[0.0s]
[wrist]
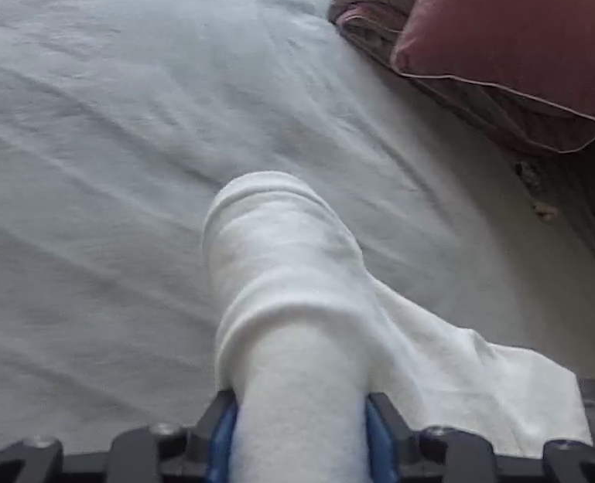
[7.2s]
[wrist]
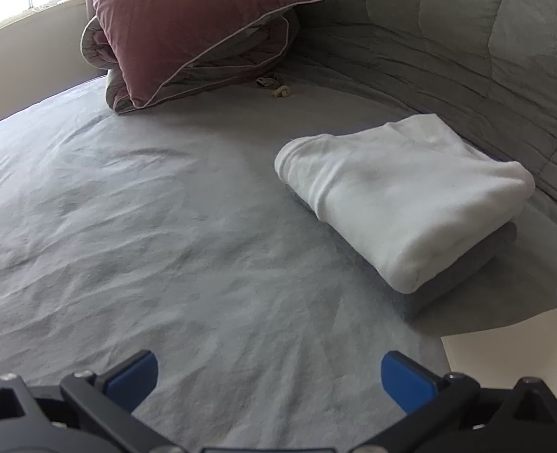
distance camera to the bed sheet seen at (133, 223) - 0.366 m.
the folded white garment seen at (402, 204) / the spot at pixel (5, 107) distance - 2.479 m.
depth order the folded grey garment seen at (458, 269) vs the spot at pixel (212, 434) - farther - The folded grey garment seen at (458, 269).
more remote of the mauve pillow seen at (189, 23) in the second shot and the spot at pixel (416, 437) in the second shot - The mauve pillow seen at (189, 23) in the second shot.
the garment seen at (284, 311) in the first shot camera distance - 0.151 m.
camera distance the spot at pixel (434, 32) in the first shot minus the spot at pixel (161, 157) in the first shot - 0.289 m.
